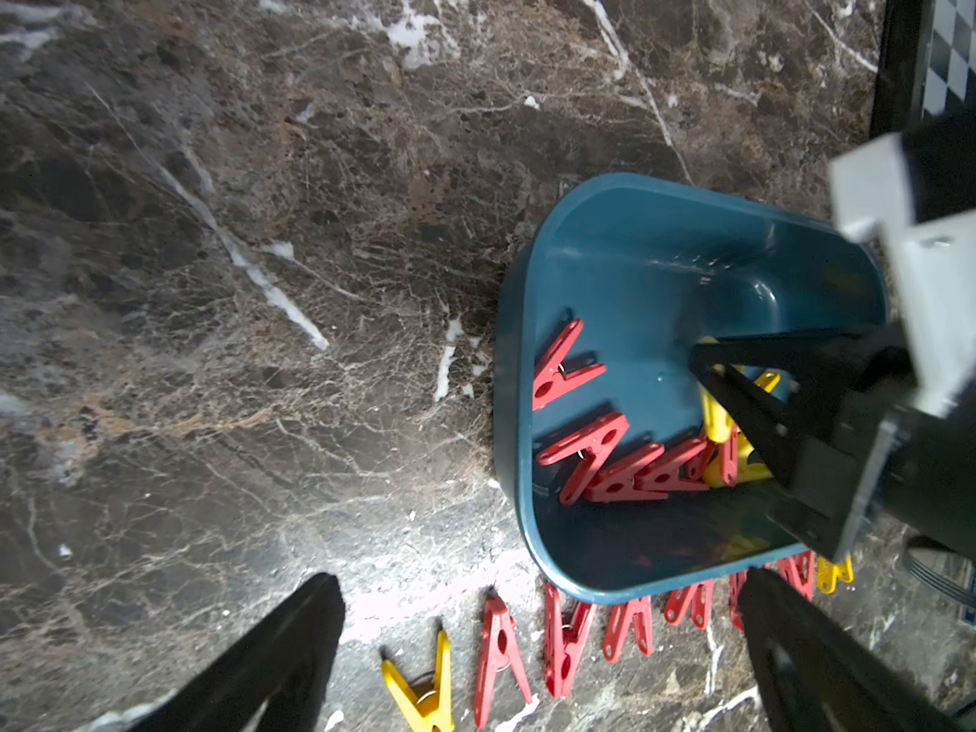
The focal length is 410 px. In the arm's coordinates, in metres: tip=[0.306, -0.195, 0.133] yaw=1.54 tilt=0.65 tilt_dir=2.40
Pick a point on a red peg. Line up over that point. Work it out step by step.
Red peg: pixel (638, 613)
Spot straight below the gripper: (428, 468)
Offset right in the image: about 0.124 m
Offset up in the image: about -0.095 m
Image right, in the arm's axes = (cos(yaw), sin(yaw)) = (cos(1.54), sin(1.54)) = (0.031, 1.000)
Image up, in the arm's axes = (-sin(yaw), cos(yaw)) = (-1.000, 0.031)
Move = offset right * image right + offset up * image up = 0.124 * (0.031, 1.000) + (-0.095) * (-1.000, 0.031) = (0.099, 0.121) m
Target = tip + move = (0.306, -0.195) + (0.099, 0.121) = (0.405, -0.074) m
Length of the move = sqrt(0.099^2 + 0.121^2) = 0.156 m
Lined up to begin with (within 0.02 m)? 0.156 >= 0.02, so no
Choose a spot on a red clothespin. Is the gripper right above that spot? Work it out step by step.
Red clothespin: pixel (552, 385)
Spot straight below the gripper: (428, 468)
Offset right in the image: about 0.060 m
Offset up in the image: about 0.037 m
Image right, in the arm's axes = (cos(yaw), sin(yaw)) = (cos(1.54), sin(1.54)) = (0.031, 1.000)
Image up, in the arm's axes = (-sin(yaw), cos(yaw)) = (-1.000, 0.031)
Move = offset right * image right + offset up * image up = 0.060 * (0.031, 1.000) + 0.037 * (-1.000, 0.031) = (-0.035, 0.061) m
Target = tip + move = (0.306, -0.195) + (-0.035, 0.061) = (0.271, -0.134) m
Length of the move = sqrt((-0.035)^2 + 0.061^2) = 0.070 m
Lined up (within 0.02 m)? 0.070 >= 0.02, so no
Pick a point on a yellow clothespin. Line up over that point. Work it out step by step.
Yellow clothespin: pixel (434, 703)
Spot straight below the gripper: (428, 468)
Offset right in the image: about 0.001 m
Offset up in the image: about -0.102 m
Image right, in the arm's axes = (cos(yaw), sin(yaw)) = (cos(1.54), sin(1.54)) = (0.031, 1.000)
Image up, in the arm's axes = (-sin(yaw), cos(yaw)) = (-1.000, 0.031)
Move = offset right * image right + offset up * image up = 0.001 * (0.031, 1.000) + (-0.102) * (-1.000, 0.031) = (0.102, -0.002) m
Target = tip + move = (0.306, -0.195) + (0.102, -0.002) = (0.408, -0.197) m
Length of the move = sqrt(0.102^2 + (-0.002)^2) = 0.102 m
Lined up to begin with (within 0.02 m)? 0.102 >= 0.02, so no
